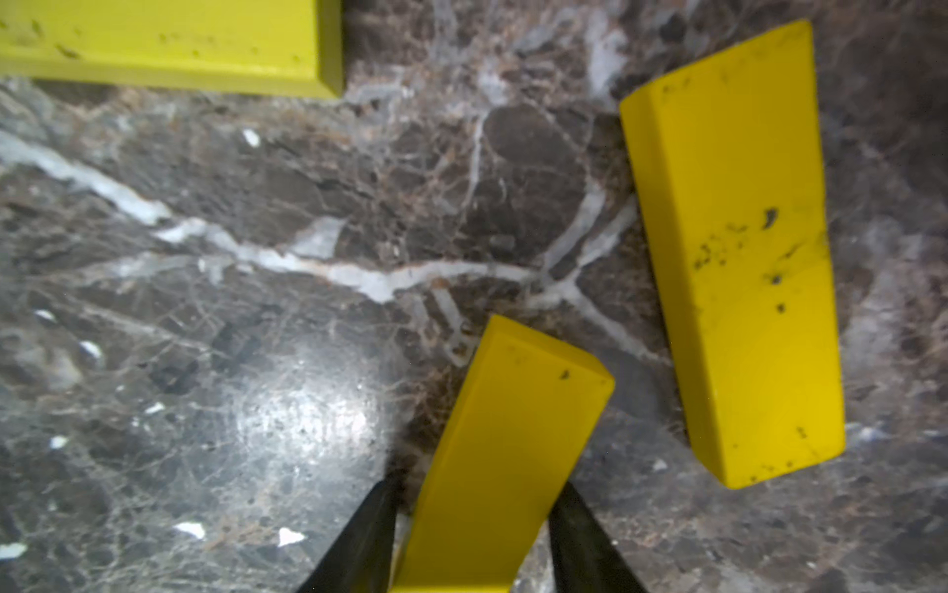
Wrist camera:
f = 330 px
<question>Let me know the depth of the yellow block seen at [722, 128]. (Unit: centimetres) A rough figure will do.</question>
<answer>6</answer>
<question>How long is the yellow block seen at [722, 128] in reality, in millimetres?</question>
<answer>90</answer>
